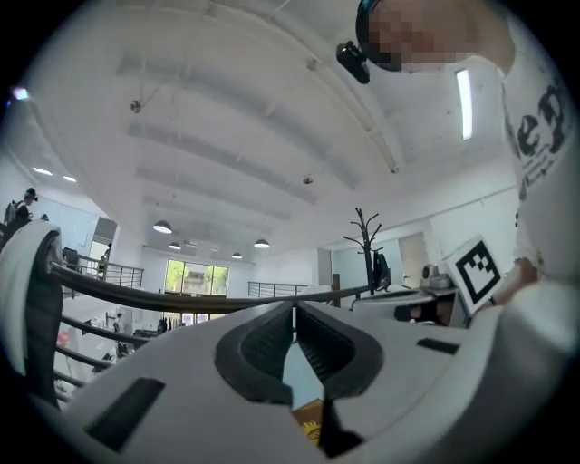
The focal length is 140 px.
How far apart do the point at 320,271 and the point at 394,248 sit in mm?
2729

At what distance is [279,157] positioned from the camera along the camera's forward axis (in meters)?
2.959

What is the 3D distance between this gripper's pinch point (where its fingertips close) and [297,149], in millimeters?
3053

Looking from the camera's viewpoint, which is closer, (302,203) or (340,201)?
(340,201)

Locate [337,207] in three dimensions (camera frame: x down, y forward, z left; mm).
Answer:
(-774, 3982, -1385)

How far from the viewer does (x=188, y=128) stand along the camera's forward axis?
77.54 inches

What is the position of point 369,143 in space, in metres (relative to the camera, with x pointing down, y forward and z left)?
(-1.886, 2.351, -1.635)

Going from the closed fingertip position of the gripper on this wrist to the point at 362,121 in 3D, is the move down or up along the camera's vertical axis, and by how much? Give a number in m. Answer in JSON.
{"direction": "up", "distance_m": 1.922}

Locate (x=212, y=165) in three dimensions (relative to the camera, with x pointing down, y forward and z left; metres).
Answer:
(-1.718, 2.981, 2.032)

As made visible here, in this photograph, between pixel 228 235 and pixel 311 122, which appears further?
pixel 228 235

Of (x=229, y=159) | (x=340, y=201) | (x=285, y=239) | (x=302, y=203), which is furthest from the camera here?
(x=285, y=239)

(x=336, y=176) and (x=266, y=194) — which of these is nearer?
(x=336, y=176)

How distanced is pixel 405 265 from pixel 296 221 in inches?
162.85

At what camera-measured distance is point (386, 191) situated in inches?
116.22

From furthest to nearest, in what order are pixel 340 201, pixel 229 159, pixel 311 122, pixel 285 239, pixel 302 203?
pixel 285 239
pixel 302 203
pixel 340 201
pixel 229 159
pixel 311 122

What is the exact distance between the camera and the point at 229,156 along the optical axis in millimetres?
2859

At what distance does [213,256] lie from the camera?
5933 millimetres

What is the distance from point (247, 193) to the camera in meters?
4.124

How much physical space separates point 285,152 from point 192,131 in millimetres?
2104

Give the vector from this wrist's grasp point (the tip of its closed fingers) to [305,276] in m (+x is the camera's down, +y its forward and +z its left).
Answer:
(1.530, 4.572, -0.482)

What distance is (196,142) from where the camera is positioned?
7.719 ft

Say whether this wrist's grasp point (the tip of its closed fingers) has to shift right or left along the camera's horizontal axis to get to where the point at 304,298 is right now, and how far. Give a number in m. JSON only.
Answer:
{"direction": "right", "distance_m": 0.088}

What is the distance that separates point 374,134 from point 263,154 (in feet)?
7.800

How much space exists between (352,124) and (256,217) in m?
4.299

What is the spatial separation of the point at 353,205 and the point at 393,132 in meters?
2.061

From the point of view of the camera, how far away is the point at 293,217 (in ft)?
17.652

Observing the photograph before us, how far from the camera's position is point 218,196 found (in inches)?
156.66
